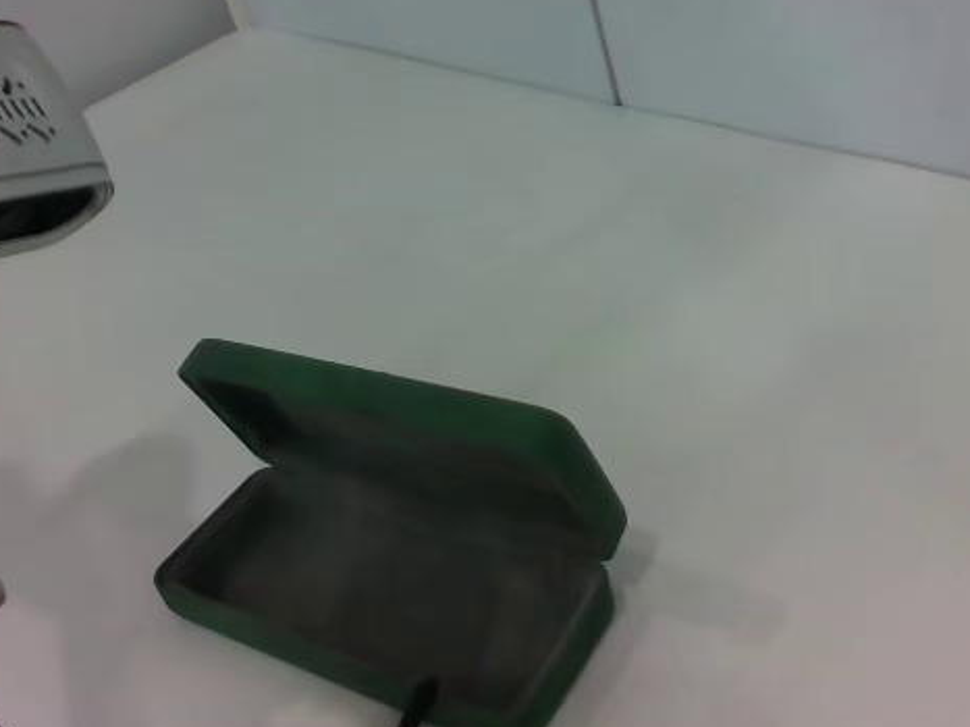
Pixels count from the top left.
How wide does the hand have to open to take the case?
4.0 inches
For this image, determine the depth of the case.
17.6 inches
